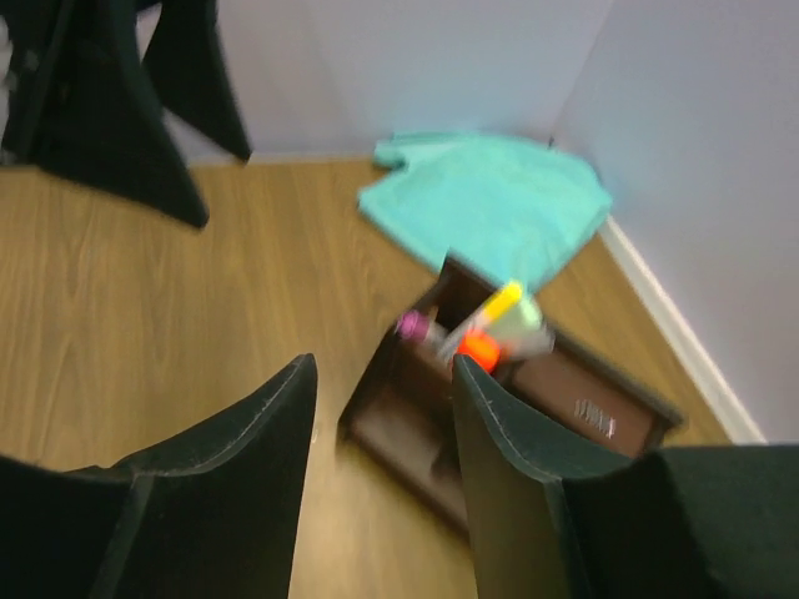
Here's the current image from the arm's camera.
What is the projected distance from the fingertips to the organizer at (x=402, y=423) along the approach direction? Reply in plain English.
In the gripper's forward direction, the gap from the tips to the organizer at (x=402, y=423) measures 3.8 inches.
